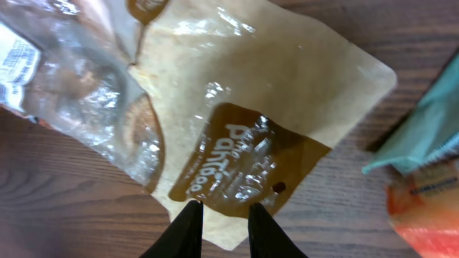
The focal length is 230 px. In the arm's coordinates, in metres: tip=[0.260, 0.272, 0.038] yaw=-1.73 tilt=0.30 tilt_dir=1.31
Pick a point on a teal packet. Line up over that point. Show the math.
Teal packet: pixel (423, 143)
Where the gripper would land: (245, 170)
Offset right in the picture ≈ 0.070 m
Offset up in the picture ≈ 0.030 m
Picture right, in the arm's axes = (cos(yaw), sin(yaw)) = (cos(-1.73), sin(-1.73)) = (-0.159, -0.987)
Picture up, in the arm's axes = (-sin(yaw), cos(yaw)) = (0.987, -0.159)
Move = offset right × picture right + offset up × picture up = 0.070 × (-0.159, -0.987) + 0.030 × (0.987, -0.159) = (0.018, -0.074) m
Target = tip + move = (0.260, 0.272) + (0.018, -0.074) = (0.278, 0.198) m
Length of the move = √(0.018² + (-0.074)²) = 0.076 m
Lined up before moving (within 0.02 m)? 0.076 ≥ 0.02, so no
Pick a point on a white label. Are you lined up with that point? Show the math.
White label: pixel (19, 54)
Where the gripper would land: (245, 170)
Offset right in the picture ≈ -0.130 m
Offset up in the picture ≈ 0.056 m
Picture right, in the arm's axes = (cos(yaw), sin(yaw)) = (cos(-1.73), sin(-1.73)) = (-0.159, -0.987)
Picture up, in the arm's axes = (-sin(yaw), cos(yaw)) = (0.987, -0.159)
Move = offset right × picture right + offset up × picture up = -0.130 × (-0.159, -0.987) + 0.056 × (0.987, -0.159) = (0.076, 0.119) m
Target = tip + move = (0.260, 0.272) + (0.076, 0.119) = (0.336, 0.391) m
Length of the move = √(0.076² + 0.119²) = 0.141 m
Lined up (within 0.02 m)? 0.141 ≥ 0.02, so no
